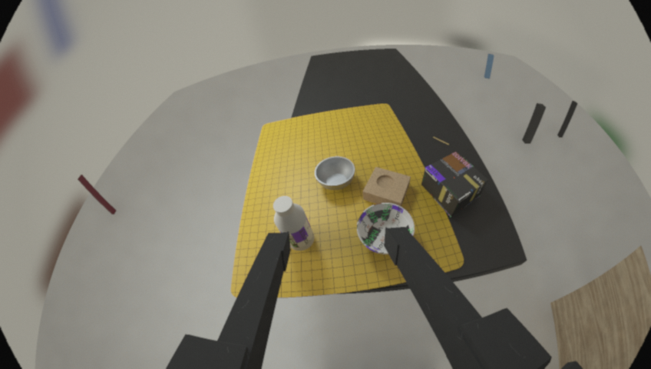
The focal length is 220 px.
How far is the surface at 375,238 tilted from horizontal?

0 deg

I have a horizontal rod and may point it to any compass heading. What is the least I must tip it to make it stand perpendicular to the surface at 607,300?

0 deg

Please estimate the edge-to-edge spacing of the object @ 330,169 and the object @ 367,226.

0.077 m

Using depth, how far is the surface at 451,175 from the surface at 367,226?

0.193 m

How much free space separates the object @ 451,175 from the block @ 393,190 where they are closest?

0.026 m

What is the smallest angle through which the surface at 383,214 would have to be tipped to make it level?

57 deg

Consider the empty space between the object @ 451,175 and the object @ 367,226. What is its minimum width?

0.088 m

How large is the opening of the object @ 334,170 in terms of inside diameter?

0.080 m

